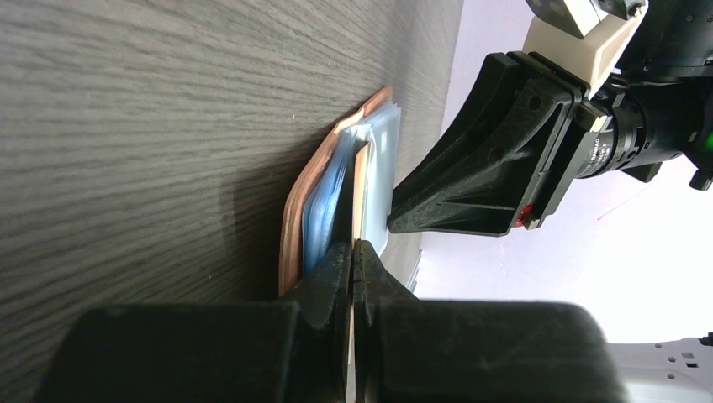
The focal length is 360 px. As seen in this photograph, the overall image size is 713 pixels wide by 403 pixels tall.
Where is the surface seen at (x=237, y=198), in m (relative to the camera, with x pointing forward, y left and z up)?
(0.096, 0.032, 0.001)

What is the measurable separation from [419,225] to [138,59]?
0.19 meters

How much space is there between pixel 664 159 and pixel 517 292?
0.54 meters

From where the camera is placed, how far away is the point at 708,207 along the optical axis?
59.8 centimetres

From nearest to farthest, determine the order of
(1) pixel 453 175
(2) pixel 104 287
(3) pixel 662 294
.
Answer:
(2) pixel 104 287, (1) pixel 453 175, (3) pixel 662 294

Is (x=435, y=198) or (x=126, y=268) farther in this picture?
(x=435, y=198)

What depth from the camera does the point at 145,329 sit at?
33 millimetres

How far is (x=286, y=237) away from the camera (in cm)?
11.6

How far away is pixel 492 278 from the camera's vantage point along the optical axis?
73.3 cm

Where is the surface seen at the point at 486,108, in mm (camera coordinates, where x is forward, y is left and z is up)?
(220, -79, 58)

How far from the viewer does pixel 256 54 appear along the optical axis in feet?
0.30

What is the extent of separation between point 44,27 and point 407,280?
57.8cm

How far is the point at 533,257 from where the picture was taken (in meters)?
0.70

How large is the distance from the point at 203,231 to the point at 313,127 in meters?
0.06

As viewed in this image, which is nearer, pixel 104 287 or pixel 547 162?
pixel 104 287

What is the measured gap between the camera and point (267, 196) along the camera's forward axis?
0.367 feet

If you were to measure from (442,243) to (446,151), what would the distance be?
54.0 cm

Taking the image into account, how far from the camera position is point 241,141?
9.3 centimetres

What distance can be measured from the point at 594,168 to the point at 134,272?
253 millimetres

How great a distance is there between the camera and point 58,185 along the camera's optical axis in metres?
0.05

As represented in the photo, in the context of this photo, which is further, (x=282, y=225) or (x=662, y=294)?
(x=662, y=294)

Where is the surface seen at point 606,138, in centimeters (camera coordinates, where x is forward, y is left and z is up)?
(21.6, -15.0, 3.9)

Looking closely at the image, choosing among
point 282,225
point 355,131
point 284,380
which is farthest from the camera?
point 355,131
